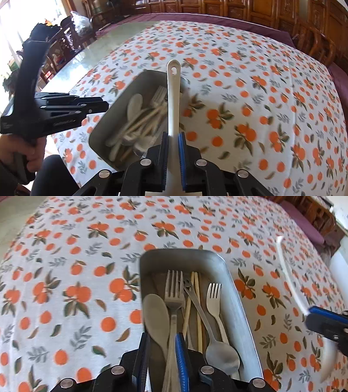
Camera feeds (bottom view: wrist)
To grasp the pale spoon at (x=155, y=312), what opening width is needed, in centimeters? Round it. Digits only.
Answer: 3
